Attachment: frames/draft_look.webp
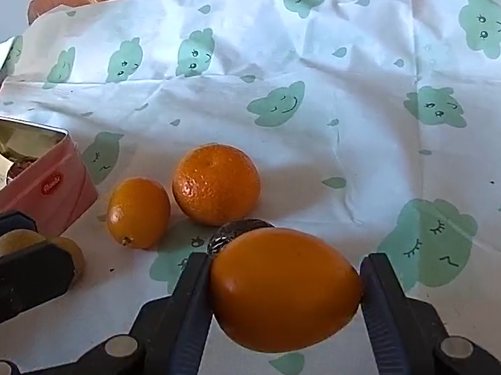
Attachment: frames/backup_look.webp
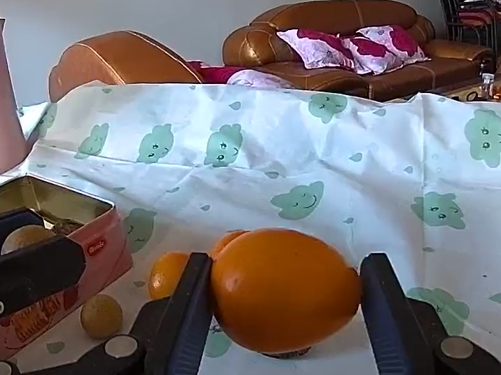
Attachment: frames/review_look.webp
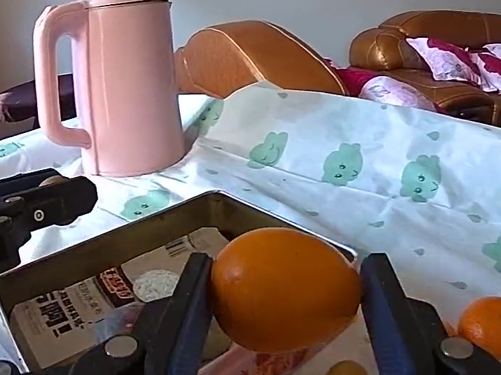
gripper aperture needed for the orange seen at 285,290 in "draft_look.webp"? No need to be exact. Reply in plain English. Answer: I'd put it at 4 centimetres.
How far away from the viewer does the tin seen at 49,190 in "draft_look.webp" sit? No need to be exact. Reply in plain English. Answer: It's roughly 23 centimetres from the lens.
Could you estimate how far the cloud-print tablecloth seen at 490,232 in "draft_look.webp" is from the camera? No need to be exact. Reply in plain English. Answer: 20 centimetres, roughly.
